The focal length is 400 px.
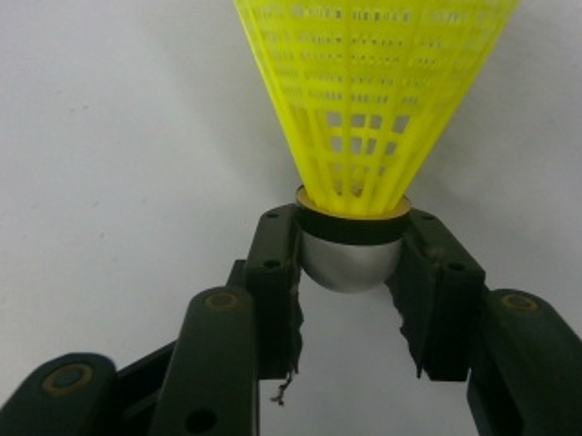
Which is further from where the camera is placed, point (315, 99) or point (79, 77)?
point (79, 77)

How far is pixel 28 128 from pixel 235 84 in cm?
6.7

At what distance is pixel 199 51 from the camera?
0.392 ft

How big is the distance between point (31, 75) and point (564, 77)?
0.162 m

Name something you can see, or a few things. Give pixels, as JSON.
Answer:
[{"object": "yellow plastic shuttlecock", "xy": [373, 100]}]

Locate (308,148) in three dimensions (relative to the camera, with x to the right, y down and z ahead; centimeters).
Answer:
(0.3, -1.3, 7.5)

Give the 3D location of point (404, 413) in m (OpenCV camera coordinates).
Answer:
(0.039, 0.068, 0.135)

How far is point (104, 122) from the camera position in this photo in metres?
0.125

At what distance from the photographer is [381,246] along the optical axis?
82 millimetres

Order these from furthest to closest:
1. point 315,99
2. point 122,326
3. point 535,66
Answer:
point 122,326, point 535,66, point 315,99

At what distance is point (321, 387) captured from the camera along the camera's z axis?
0.135 meters

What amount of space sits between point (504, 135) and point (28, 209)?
15.3 centimetres

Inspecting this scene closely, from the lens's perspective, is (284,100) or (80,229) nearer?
(284,100)

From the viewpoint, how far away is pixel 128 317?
135mm

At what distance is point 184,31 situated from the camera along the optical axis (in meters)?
0.119

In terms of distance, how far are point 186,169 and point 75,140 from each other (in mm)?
36

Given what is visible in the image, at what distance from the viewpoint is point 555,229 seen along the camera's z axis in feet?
0.399

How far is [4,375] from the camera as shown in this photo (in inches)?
5.55
